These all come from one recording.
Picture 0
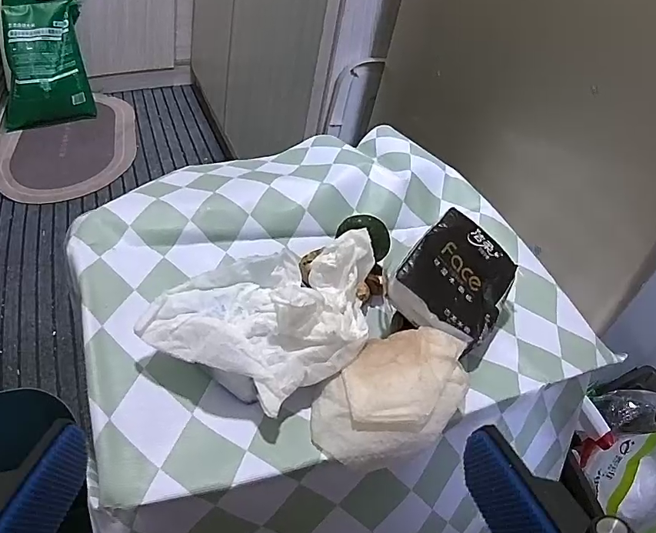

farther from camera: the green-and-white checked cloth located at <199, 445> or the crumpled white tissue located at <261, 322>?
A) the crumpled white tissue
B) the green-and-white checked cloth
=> A
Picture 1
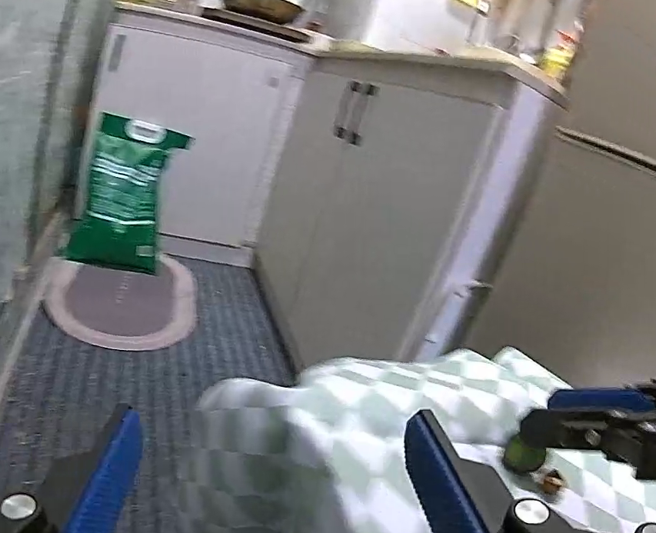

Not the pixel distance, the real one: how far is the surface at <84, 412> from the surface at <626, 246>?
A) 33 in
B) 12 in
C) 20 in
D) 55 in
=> A
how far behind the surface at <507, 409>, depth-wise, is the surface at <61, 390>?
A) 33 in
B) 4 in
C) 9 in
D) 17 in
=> D
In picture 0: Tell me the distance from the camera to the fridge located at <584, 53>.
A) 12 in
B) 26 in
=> A
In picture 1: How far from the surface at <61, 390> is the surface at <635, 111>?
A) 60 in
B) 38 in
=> B
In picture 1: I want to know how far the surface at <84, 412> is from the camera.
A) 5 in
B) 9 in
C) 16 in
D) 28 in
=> D
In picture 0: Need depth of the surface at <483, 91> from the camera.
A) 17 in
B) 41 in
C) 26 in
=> A
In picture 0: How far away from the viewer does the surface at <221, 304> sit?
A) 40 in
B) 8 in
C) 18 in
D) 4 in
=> B
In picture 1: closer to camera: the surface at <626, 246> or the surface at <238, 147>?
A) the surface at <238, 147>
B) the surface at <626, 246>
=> B
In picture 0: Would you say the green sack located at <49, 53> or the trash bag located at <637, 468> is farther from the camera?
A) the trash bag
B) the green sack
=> B
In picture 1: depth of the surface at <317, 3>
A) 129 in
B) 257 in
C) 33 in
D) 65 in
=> D
